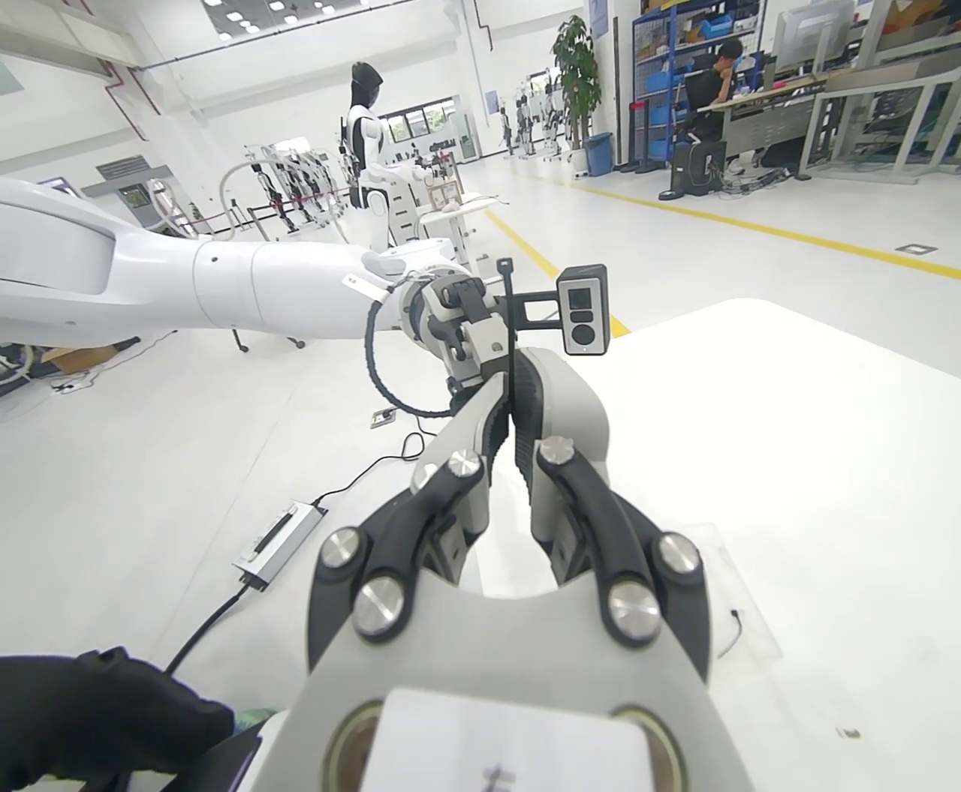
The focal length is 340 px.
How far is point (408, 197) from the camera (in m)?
2.762
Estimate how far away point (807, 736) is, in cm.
20.8
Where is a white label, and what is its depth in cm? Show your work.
Position in the image: (435, 741)
Endpoints: (375, 740), (645, 740)
Size in the image = 645 − 375 = 270 px
True size ≈ 3.4 cm
Distance from the camera = focal length × true size ÷ size in the image = 340 × 3.4 ÷ 270 = 4.3 cm
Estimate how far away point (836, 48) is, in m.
2.888
